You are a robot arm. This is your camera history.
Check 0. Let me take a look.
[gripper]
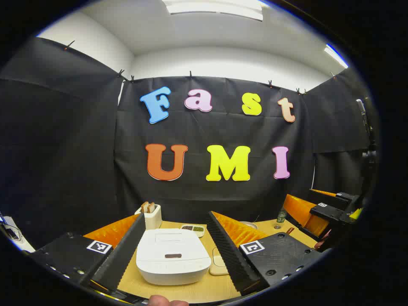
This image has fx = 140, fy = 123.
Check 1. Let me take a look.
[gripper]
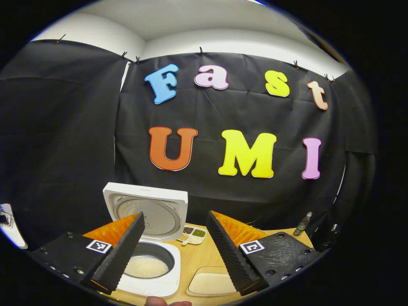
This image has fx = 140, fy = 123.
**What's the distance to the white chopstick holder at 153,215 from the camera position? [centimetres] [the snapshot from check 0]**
61.2 cm.

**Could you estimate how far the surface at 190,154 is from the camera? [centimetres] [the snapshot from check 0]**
92.8 cm.

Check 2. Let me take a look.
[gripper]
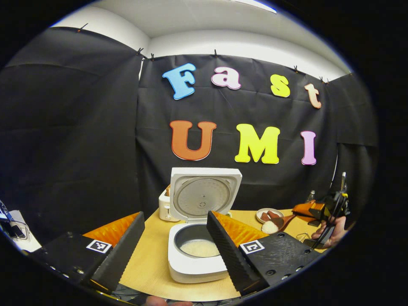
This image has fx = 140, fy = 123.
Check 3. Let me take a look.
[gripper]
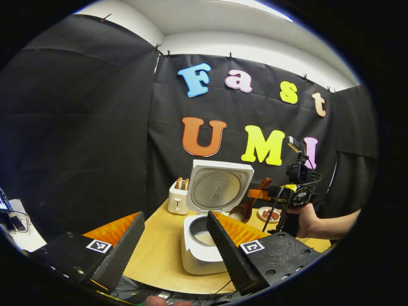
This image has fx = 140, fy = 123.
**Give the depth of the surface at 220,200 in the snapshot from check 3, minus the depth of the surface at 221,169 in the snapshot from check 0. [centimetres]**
-46.9 cm.

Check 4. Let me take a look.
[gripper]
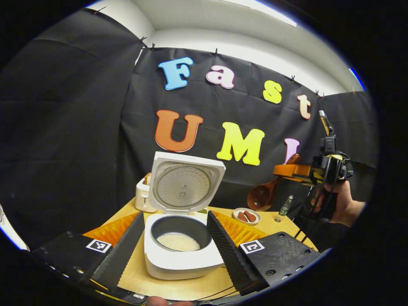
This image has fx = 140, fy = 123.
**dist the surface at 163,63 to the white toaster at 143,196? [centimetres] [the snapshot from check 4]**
101.1 cm.

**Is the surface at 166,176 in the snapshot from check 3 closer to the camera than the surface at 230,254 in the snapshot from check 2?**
No.

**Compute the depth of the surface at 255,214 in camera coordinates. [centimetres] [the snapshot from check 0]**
91.8 cm.

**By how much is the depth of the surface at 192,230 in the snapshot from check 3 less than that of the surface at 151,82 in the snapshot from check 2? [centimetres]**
41.1 cm.

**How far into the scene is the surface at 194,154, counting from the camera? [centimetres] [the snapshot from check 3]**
90.6 cm.

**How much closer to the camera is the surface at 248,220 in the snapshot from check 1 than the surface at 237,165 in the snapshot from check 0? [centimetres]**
24.2 cm.

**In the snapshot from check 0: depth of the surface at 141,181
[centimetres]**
85.8 cm.

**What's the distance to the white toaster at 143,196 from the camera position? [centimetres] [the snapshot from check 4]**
53.6 cm.

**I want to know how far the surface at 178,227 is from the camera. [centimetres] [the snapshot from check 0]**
73.0 cm.

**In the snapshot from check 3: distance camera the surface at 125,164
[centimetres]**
72.3 cm.

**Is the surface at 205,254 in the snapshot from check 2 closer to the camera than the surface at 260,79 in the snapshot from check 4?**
Yes.

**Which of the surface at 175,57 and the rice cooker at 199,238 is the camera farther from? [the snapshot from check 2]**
The surface at 175,57.

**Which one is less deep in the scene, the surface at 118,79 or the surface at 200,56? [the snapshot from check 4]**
The surface at 118,79.

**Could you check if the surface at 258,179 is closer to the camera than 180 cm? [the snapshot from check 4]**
Yes.

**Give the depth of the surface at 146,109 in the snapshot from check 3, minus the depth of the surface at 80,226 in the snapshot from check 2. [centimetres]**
40.8 cm.

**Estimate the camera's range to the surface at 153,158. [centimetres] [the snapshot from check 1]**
76.9 cm.

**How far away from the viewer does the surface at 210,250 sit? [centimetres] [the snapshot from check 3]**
28.3 cm.

